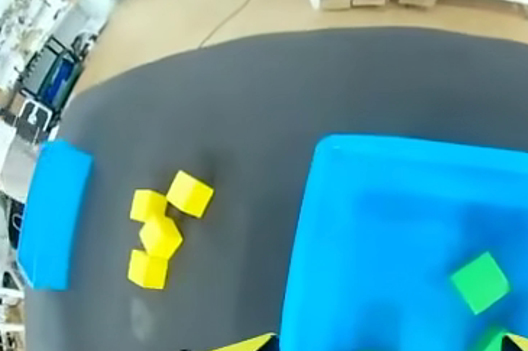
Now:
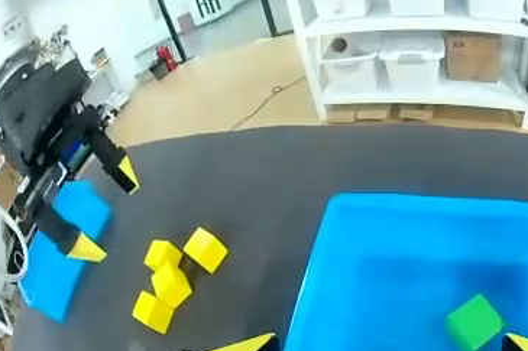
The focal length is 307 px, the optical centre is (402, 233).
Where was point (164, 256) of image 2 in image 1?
[148, 207]
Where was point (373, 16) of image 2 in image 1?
out of view
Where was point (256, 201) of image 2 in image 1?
[239, 130]
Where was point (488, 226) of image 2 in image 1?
[503, 182]
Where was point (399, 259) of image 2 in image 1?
[400, 199]
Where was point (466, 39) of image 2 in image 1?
out of view
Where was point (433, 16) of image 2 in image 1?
out of view
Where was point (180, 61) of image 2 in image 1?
out of view
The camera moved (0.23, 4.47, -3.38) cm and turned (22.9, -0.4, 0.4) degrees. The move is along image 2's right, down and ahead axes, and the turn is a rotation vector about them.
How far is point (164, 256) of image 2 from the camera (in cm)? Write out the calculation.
In image 1: (148, 207)
Lens distortion: too large to triangulate
Depth by eye ≈ 25.3 cm
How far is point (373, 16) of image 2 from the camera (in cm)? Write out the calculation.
In image 1: out of view, so can't triangulate
Depth by eye ≈ 111.4 cm
